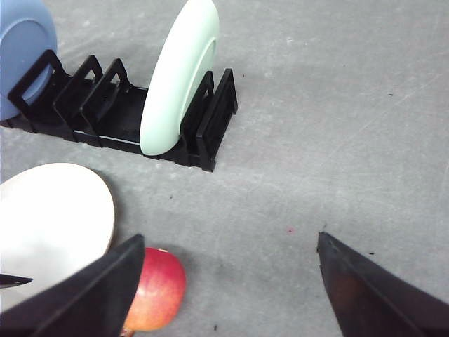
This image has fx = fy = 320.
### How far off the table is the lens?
36.6 cm

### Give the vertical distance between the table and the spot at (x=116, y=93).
2.8 cm

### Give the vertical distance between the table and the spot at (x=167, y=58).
17.9 cm

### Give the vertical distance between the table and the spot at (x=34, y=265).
0.0 cm

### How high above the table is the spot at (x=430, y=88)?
0.0 cm

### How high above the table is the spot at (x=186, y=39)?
18.0 cm

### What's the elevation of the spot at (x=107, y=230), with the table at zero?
1.6 cm

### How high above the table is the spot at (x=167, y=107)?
13.8 cm

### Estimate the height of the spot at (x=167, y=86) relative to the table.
15.9 cm

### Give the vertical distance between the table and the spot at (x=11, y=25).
15.2 cm

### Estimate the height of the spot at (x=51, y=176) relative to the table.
1.7 cm

